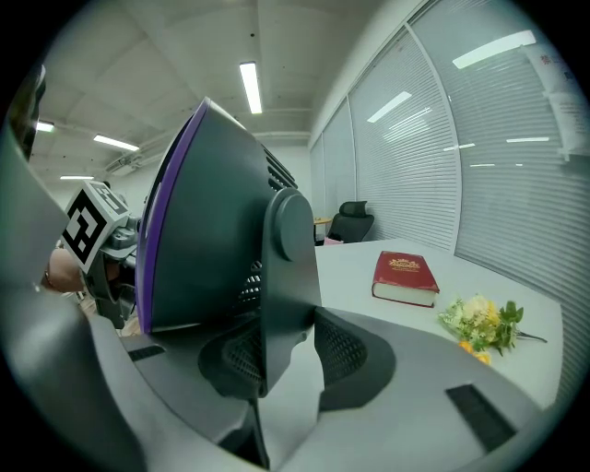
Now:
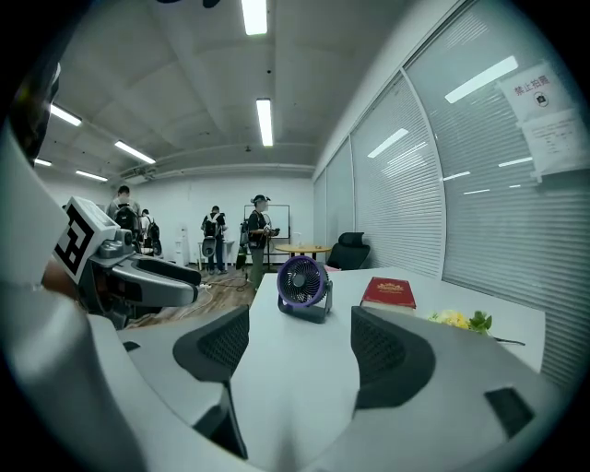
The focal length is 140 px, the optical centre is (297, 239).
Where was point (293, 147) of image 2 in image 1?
[285, 113]
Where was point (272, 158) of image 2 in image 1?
[262, 126]
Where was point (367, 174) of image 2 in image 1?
[369, 137]
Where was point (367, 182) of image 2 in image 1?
[369, 145]
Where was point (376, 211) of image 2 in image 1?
[380, 178]
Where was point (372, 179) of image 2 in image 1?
[375, 142]
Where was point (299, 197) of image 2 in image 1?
[294, 168]
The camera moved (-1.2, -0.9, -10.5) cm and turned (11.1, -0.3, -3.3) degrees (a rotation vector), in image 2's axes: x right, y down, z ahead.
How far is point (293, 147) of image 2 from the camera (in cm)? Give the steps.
In image 1: (285, 113)
Lens distortion: too large to triangulate
Depth ≈ 356.7 cm
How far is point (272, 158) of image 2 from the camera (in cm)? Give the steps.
In image 1: (262, 126)
Lens distortion: too large to triangulate
Depth ≈ 362.7 cm
